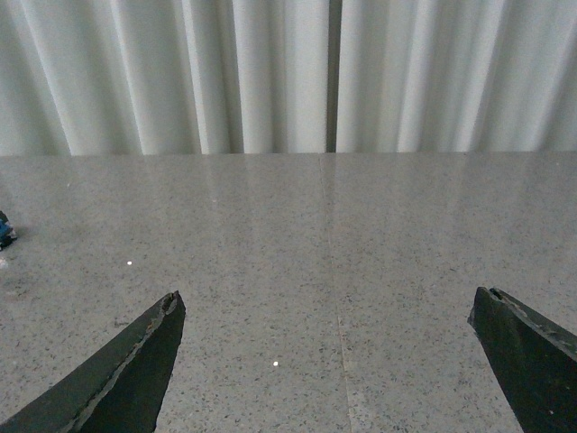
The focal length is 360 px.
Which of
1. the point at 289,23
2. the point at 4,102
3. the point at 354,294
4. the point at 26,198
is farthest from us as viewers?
the point at 4,102

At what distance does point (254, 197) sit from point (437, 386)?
34.6 centimetres

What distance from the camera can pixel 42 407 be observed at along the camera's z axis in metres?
0.060

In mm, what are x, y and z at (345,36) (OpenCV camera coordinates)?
(94, -305, 591)

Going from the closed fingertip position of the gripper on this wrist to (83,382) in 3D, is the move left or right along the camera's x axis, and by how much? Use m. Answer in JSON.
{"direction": "left", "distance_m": 0.046}

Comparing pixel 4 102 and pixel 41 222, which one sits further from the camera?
pixel 4 102

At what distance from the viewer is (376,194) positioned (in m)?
0.529

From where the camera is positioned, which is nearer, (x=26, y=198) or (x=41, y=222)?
(x=41, y=222)

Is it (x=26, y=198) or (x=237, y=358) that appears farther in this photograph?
(x=26, y=198)

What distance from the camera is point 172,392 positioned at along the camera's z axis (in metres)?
0.255

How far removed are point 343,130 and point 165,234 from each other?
1.305 feet

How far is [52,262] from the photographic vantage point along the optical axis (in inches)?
15.34

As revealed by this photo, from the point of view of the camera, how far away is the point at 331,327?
307 mm

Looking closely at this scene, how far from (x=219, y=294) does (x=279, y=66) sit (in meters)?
0.462

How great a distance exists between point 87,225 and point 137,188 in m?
0.116

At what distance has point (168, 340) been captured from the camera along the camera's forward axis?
0.088 meters

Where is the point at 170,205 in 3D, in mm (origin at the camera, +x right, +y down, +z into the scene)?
(-167, -22, 507)

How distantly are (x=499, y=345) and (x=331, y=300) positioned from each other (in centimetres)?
25.0

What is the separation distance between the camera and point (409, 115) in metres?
0.663

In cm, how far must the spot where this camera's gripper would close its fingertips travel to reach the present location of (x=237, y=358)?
20.5

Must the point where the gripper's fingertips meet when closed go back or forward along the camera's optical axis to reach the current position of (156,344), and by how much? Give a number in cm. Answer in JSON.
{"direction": "back", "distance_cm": 1.8}

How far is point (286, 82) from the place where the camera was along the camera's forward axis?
25.81 inches

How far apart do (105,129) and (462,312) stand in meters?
0.701

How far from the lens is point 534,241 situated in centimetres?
41.9

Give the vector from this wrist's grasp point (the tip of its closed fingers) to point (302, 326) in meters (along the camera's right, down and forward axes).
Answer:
(0.004, 0.068, 0.208)

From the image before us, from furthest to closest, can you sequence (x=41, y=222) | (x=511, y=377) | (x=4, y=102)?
(x=4, y=102) > (x=41, y=222) > (x=511, y=377)

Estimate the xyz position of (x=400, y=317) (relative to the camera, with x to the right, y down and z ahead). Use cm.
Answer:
(9.9, 8.6, 31.6)
